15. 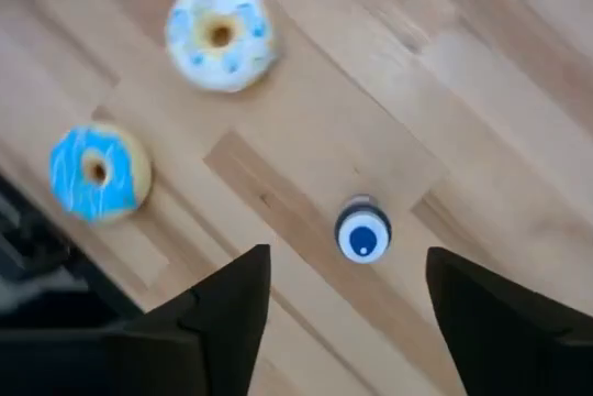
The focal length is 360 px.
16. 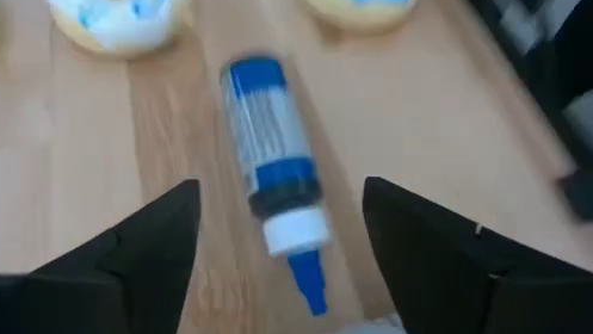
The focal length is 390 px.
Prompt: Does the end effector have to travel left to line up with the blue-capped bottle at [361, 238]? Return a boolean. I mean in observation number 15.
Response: False

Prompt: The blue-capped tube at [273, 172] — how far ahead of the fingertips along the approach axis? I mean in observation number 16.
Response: Close to 0.055 metres.

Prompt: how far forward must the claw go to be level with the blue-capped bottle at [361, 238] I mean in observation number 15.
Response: About 0.079 metres.

